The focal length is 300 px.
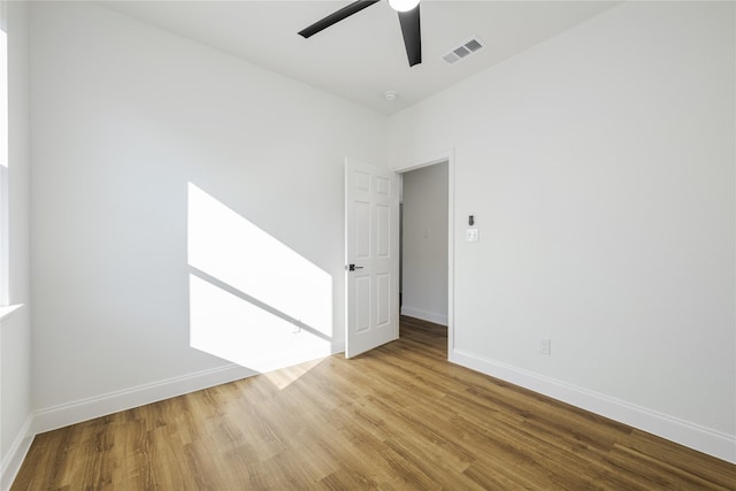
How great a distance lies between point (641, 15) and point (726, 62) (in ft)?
1.95

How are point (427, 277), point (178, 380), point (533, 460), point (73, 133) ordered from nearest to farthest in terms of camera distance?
point (533, 460)
point (73, 133)
point (178, 380)
point (427, 277)

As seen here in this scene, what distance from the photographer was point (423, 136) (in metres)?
3.43

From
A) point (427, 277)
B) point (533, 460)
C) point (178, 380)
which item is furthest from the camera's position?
point (427, 277)

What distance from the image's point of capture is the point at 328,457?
171 cm

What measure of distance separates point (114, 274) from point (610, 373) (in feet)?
11.8

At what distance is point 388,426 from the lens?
6.54ft

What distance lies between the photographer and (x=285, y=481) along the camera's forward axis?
1.53 metres

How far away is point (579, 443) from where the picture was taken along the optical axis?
183 cm

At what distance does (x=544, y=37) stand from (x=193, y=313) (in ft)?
11.8

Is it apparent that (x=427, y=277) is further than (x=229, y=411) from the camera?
Yes

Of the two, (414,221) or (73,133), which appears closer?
(73,133)

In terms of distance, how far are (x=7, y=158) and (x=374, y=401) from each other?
2636 mm

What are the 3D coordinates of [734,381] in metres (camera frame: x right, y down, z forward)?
(2.06, 0.76, 1.70)

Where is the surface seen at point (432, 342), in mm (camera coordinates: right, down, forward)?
(803, 1195, 3729)

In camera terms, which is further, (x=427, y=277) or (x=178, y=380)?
(x=427, y=277)

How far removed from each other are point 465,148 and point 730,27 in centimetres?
172

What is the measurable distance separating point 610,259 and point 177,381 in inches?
133

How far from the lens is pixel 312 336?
316cm

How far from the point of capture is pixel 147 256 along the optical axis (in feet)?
7.44

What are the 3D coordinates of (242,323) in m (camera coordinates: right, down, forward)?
(-1.13, 0.70, 2.71)

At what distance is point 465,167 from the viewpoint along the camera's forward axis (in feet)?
9.90

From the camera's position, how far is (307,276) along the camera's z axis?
3.13 m
